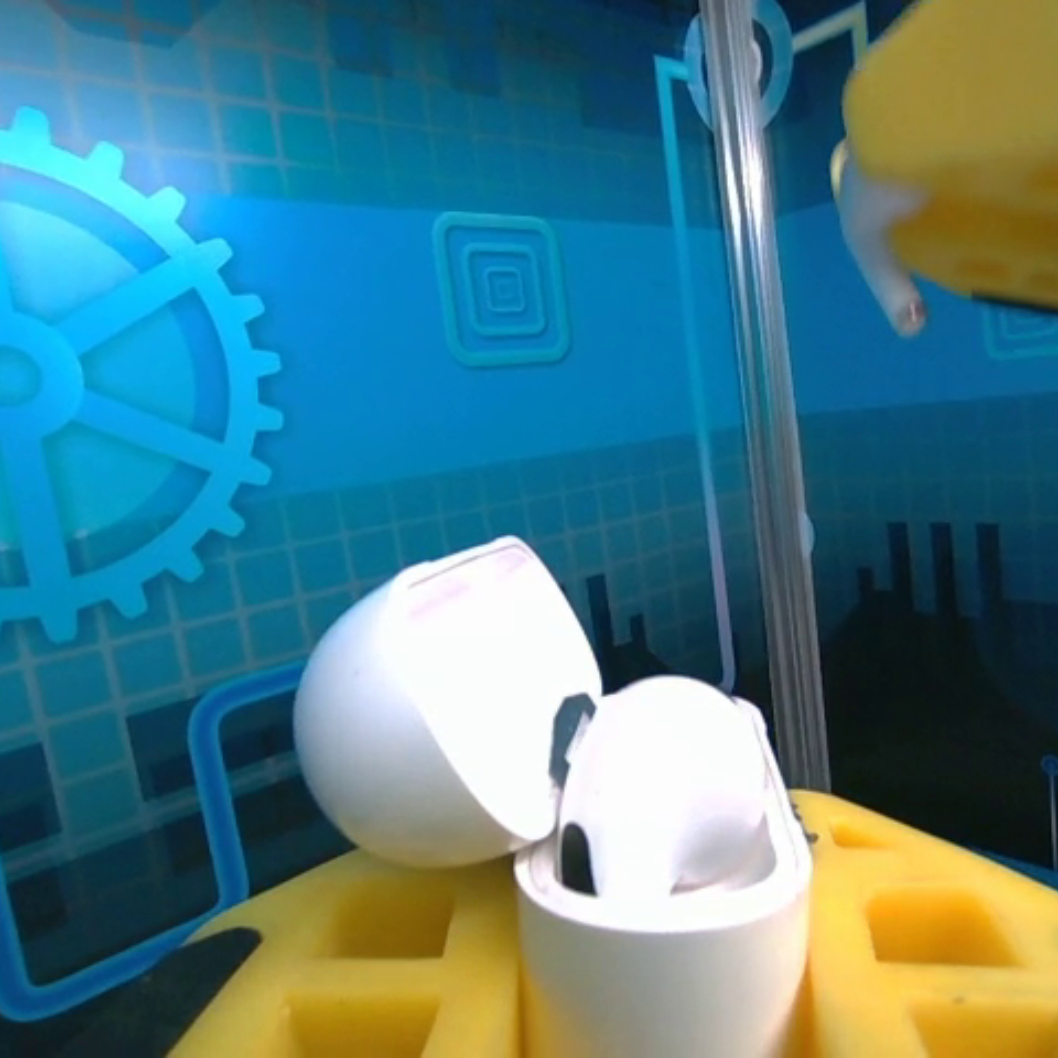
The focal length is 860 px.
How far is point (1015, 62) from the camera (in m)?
0.10
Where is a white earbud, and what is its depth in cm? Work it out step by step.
Location: (666, 781)
Opposite edges: (565, 787), (763, 787)
Size in the image = 763 − 565 = 198 px
Physical size ≈ 1.5 cm
Distance = focal length × physical size ÷ size in the image = 860 × 1.5 ÷ 198 = 6.5 cm
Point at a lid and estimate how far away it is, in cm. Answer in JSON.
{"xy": [430, 693], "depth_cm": 6.0}
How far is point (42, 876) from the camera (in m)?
0.47
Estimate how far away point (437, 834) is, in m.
0.06
